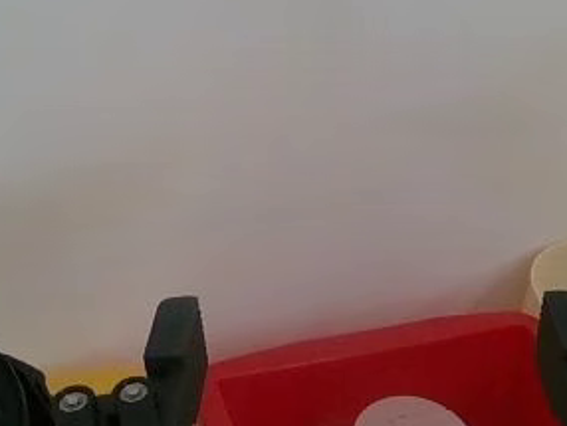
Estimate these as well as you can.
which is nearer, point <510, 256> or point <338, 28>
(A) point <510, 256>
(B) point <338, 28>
(B)
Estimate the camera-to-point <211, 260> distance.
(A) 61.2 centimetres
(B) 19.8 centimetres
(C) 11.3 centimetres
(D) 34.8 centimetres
(D)
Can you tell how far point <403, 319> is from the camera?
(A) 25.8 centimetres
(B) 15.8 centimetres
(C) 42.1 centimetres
(C)
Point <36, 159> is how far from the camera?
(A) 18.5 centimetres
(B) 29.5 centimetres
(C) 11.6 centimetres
(B)
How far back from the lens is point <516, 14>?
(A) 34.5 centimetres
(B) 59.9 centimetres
(A)
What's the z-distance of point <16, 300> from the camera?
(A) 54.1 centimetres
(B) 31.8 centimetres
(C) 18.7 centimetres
(B)
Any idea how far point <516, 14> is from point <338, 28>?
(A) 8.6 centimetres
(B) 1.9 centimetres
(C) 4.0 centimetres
(A)
